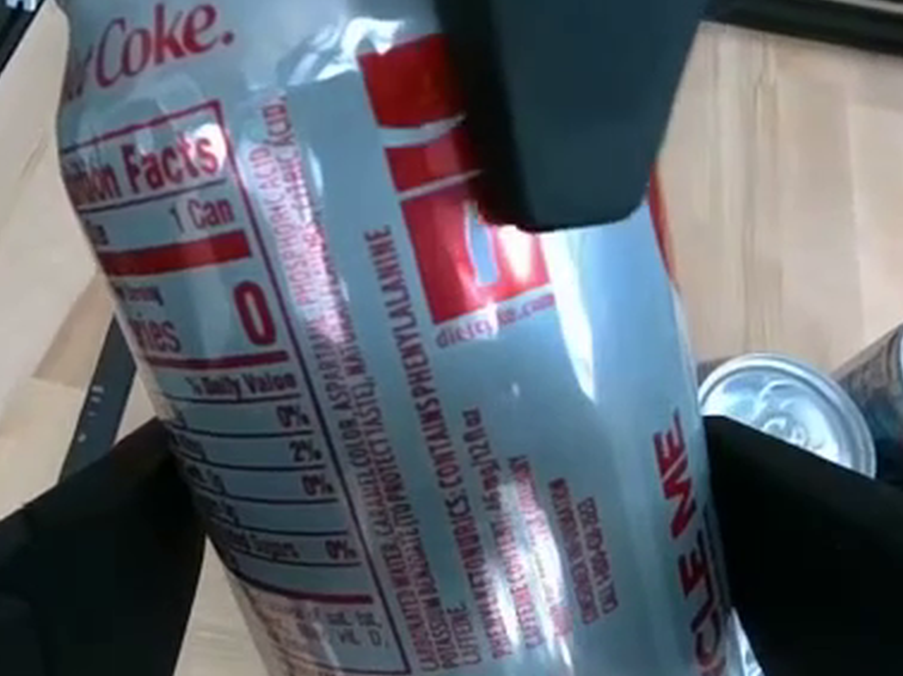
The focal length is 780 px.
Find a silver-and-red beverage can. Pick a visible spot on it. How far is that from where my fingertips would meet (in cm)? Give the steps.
Where the fingertips would meet: at (471, 443), depth: about 10.9 cm
Silver-and-red beverage can: at (416, 361), depth: about 6.6 cm
Forward = object depth - fingertip depth = 6.6 - 10.9 = -4.3 cm
Right of the fingertips: about -0.9 cm
Down from the fingertips: about -1.4 cm
Distance = sqrt(forward^2 + right^2 + down^2) = sqrt((-4.3)^2 + (-0.9)^2 + (-1.4)^2) = 4.6 cm
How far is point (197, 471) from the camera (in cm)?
8.0
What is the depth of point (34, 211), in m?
0.444
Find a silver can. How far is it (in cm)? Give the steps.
Position in the image: (782, 397)
Opposite edges: (710, 372), (868, 432)
Size in pixels = sqrt((868 - 710)^2 + (432 - 372)^2) = 169 px
True size: about 4.9 cm
Depth = focal length * true size / size in pixels = 780 * 4.9 / 169 = 22.6 cm
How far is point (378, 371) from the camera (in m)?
0.066
